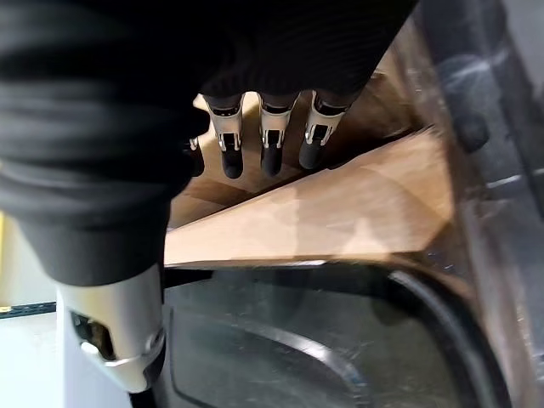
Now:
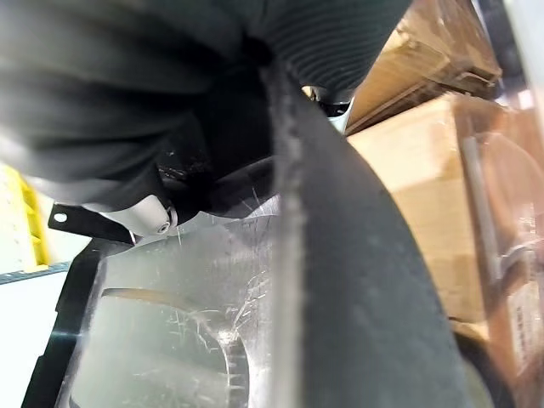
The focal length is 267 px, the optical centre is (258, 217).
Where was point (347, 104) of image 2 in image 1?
on the gripper
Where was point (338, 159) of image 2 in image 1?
moved
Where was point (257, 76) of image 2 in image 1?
moved
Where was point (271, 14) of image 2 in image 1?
moved
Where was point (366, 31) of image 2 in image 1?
on the gripper
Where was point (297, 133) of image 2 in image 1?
moved
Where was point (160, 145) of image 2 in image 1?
on the gripper
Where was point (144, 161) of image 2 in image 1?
on the gripper
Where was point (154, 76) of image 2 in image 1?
on the gripper
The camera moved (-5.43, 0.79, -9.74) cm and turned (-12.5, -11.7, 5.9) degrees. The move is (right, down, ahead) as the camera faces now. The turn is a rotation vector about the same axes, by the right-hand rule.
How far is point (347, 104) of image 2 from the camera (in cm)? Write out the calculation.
Match in image 1: it moves with the camera, so can't triangulate
Estimated depth: about 9.5 cm
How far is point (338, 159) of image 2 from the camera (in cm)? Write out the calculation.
Match in image 1: it moved, so can't triangulate
Estimated depth: about 6.2 cm
